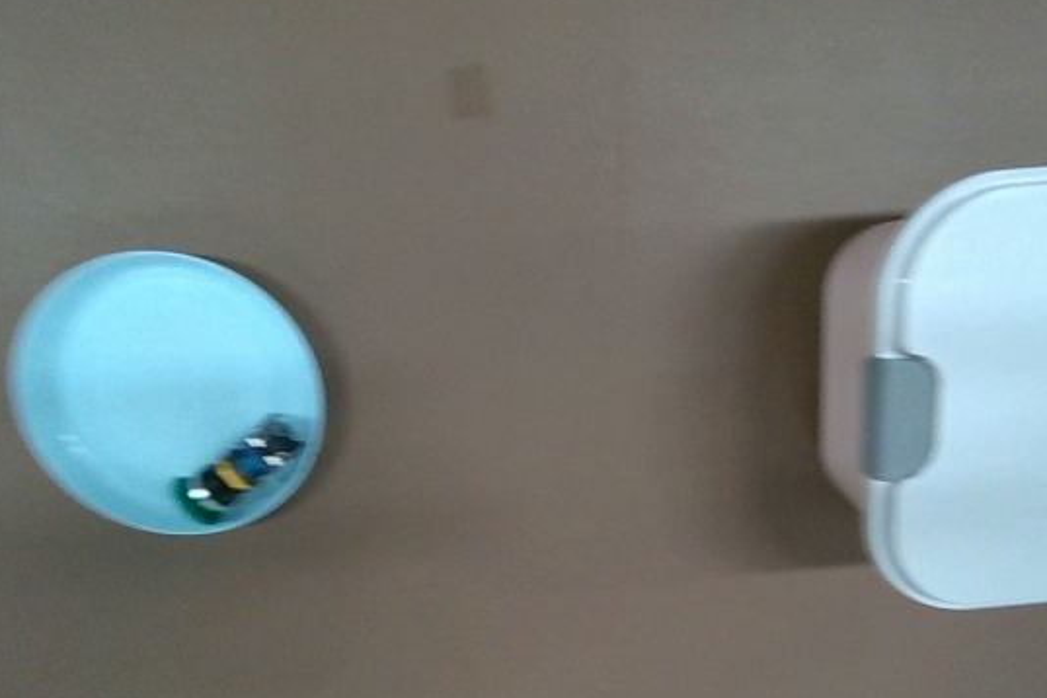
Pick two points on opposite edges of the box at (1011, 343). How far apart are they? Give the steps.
Physical size ≈ 23.6 cm
Edge pixels: (1011, 170), (1011, 605)
Size in pixels = 605 - 170 = 435 px
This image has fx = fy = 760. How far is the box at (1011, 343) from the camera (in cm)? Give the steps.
Depth = focal length * physical size / size in pixels = 760 * 23.6 / 435 = 41.2 cm
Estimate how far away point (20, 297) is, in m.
0.472
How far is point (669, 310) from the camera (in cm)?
51.4
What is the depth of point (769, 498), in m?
0.558
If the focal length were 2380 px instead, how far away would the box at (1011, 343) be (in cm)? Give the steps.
Depth = focal length * physical size / size in pixels = 2380 * 23.6 / 435 = 129.1 cm
